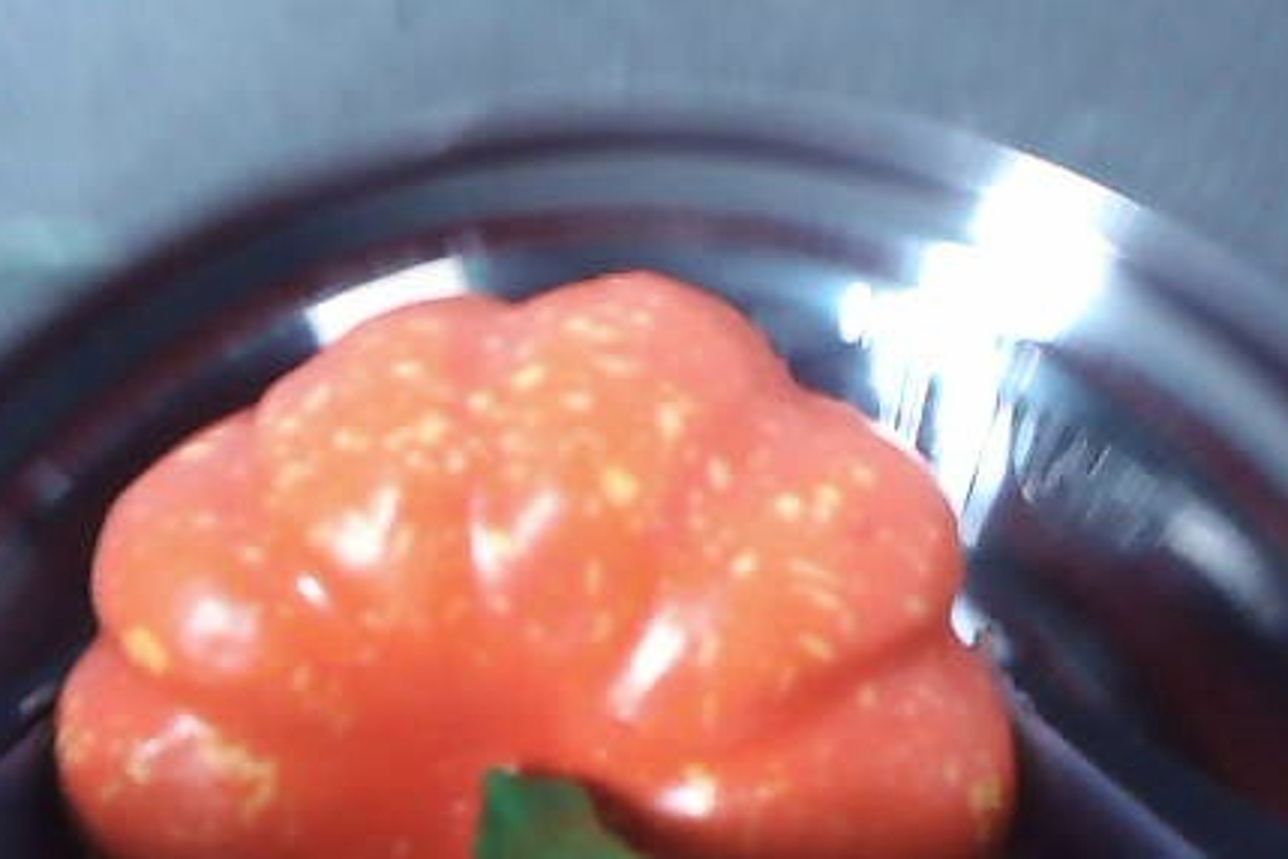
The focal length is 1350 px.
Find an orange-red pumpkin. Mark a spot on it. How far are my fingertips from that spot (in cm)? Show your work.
Where the fingertips would meet: at (533, 683), depth ≈ 13.4 cm
Orange-red pumpkin: at (541, 641), depth ≈ 9.9 cm
Ahead = object depth - fingertip depth = 9.9 - 13.4 = -3.5 cm
Right of the fingertips ≈ 0.1 cm
Down from the fingertips ≈ -1.0 cm
Distance = sqrt(ahead^2 + right^2 + down^2) = sqrt((-3.5)^2 + 0.1^2 + (-1.0)^2) = 3.6 cm
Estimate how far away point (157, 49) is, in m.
0.438
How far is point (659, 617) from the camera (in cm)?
10.1
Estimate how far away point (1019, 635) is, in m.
0.225
